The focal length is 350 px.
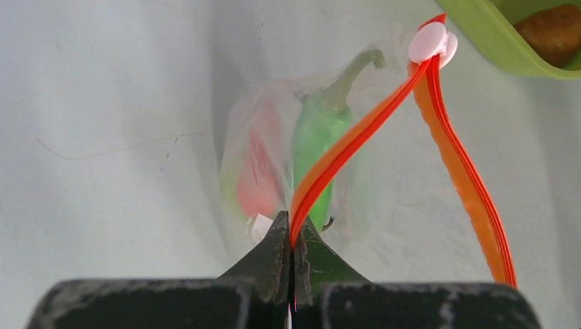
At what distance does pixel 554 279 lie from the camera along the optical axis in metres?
0.418

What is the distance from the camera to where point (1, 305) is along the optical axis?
35.1 centimetres

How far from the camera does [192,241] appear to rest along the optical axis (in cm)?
37.4

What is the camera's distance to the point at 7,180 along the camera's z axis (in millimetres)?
356

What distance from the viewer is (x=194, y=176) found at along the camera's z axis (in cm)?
37.6

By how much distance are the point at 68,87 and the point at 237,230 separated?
0.755 ft

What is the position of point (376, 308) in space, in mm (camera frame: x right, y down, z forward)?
(8, 13, 32)

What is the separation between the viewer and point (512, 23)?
41.9cm

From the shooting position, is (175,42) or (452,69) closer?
(175,42)

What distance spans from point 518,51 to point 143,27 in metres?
0.388

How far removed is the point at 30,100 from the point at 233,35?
0.219 meters

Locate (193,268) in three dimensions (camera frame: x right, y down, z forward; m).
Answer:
(-0.105, 0.112, 0.373)

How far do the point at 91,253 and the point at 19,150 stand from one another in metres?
0.128

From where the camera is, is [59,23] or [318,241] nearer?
[318,241]

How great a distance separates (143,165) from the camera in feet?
1.218

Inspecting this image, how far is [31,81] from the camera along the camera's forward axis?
1.189 ft

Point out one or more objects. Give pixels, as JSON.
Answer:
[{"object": "zipper", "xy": [358, 139]}]
